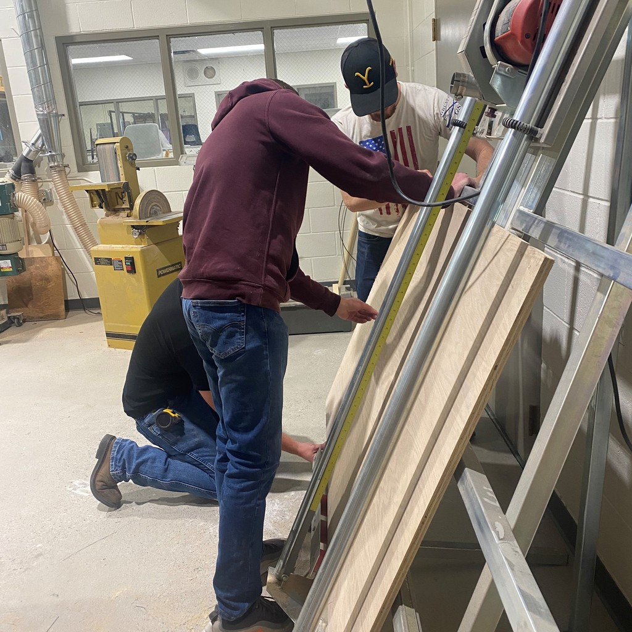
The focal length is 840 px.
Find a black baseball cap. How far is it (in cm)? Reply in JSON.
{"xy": [368, 76], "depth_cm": 265.9}
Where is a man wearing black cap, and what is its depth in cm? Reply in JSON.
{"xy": [403, 139], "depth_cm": 326.1}
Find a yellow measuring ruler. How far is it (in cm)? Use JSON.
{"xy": [398, 303], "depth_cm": 240.1}
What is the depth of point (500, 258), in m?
2.086
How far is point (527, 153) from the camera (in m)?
2.095
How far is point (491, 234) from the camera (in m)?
2.121
